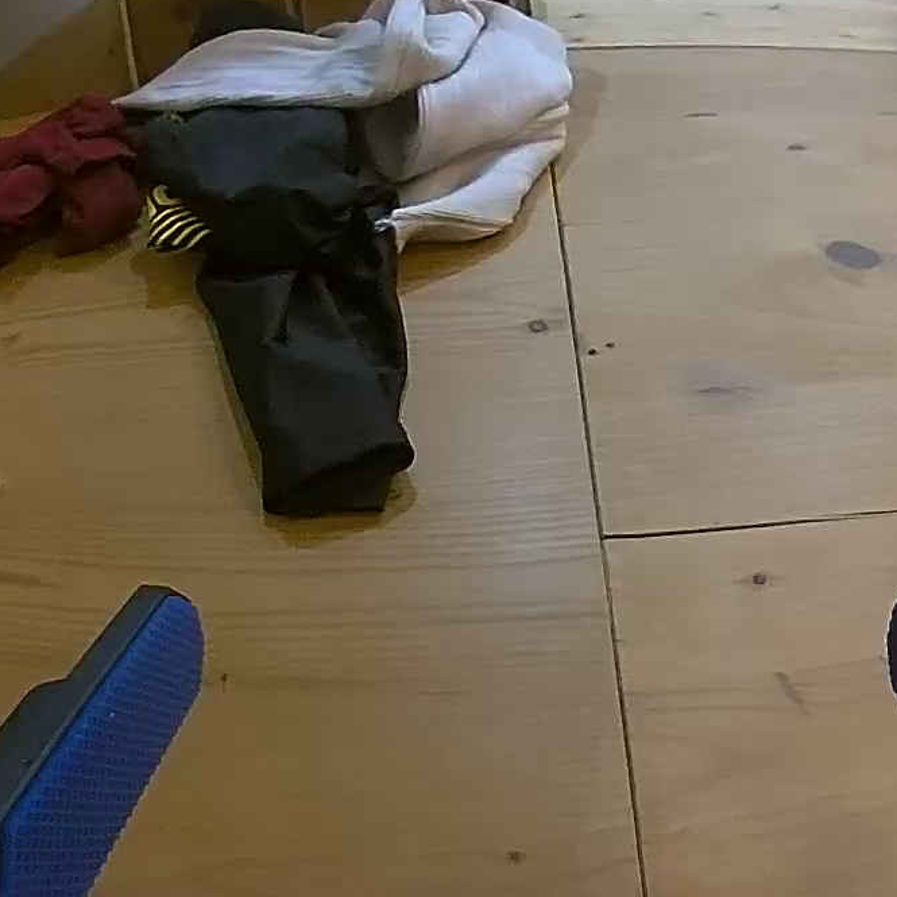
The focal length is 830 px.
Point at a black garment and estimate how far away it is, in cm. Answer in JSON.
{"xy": [300, 298], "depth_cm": 37.6}
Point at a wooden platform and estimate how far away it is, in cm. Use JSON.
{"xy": [546, 785], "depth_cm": 22.6}
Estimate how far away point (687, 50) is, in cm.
67.3
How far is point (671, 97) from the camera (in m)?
0.596
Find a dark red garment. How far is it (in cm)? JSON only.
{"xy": [60, 176], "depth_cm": 44.4}
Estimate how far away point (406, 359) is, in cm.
36.6
